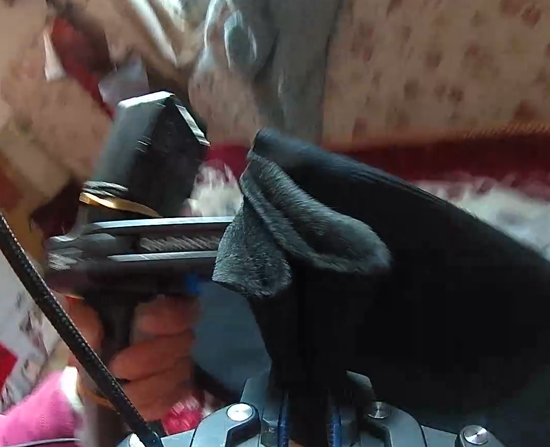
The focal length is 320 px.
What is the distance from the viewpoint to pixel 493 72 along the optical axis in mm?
275

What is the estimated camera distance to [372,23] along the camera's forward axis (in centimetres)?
39.4

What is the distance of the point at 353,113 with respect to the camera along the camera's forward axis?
0.474m

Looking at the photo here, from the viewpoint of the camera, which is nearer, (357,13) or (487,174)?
(487,174)

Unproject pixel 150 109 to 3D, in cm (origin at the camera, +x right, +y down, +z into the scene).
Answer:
(-7.2, -6.7, 16.7)

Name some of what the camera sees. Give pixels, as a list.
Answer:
- pants (427,290)

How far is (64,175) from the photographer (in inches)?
61.11

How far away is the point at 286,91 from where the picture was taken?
1.688 ft

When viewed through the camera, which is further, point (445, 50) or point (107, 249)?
point (445, 50)

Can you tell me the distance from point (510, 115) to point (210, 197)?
56.5 centimetres

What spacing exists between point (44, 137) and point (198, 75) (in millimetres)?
1240

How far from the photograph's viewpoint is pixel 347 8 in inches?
16.44

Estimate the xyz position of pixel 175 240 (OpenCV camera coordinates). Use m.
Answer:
(-0.041, 0.006, 0.127)

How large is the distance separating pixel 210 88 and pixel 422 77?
24.99 inches

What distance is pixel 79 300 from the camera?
0.450ft

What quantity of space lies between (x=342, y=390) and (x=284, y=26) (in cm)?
56.8

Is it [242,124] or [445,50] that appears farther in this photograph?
[242,124]

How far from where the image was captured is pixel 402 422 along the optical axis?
65 millimetres
